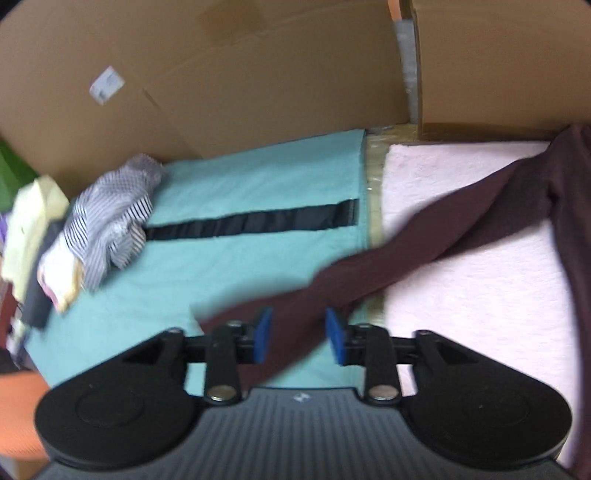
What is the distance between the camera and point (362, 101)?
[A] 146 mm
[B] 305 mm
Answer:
[B] 305 mm
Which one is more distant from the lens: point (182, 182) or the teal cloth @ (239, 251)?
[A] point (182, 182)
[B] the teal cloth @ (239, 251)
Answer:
[A] point (182, 182)
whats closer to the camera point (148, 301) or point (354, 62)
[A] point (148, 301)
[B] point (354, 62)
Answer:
[B] point (354, 62)
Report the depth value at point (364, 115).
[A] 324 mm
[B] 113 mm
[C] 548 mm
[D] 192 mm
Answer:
[A] 324 mm
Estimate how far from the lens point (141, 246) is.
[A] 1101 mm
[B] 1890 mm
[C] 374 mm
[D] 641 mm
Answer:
[C] 374 mm
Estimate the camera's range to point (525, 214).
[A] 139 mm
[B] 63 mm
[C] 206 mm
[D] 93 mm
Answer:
[C] 206 mm
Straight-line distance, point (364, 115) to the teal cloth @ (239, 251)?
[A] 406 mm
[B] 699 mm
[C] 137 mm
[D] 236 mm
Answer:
[D] 236 mm
